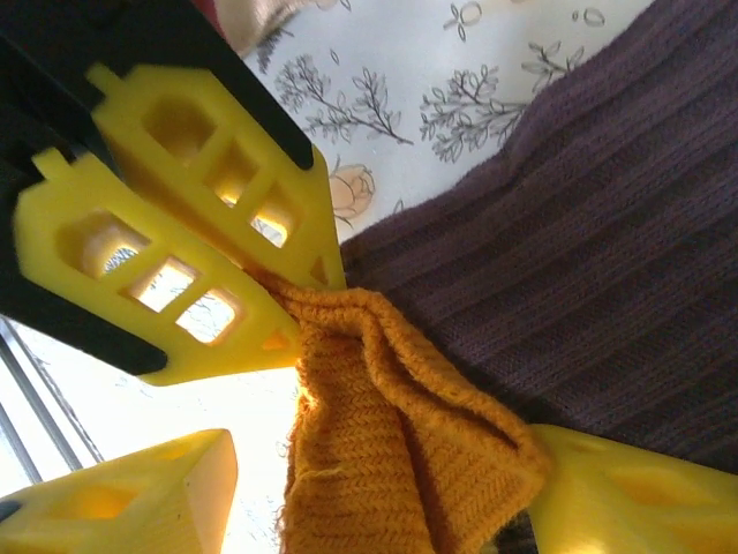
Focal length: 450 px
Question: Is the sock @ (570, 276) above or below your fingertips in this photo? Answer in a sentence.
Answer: In the photo, the sock @ (570, 276) is above the fingertips.

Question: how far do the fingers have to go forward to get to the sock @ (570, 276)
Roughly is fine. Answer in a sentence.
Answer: The approach depth from the fingertips to the sock @ (570, 276) is about 1 cm.

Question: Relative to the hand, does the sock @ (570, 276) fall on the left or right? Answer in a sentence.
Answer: Relative to the gripper, the sock @ (570, 276) is on the right.

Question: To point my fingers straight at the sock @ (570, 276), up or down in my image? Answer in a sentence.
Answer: To point right at the sock @ (570, 276), the image-frame shift for the gripper is up.

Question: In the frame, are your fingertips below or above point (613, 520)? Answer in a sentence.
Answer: In the frame, the fingertips are above point (613, 520).

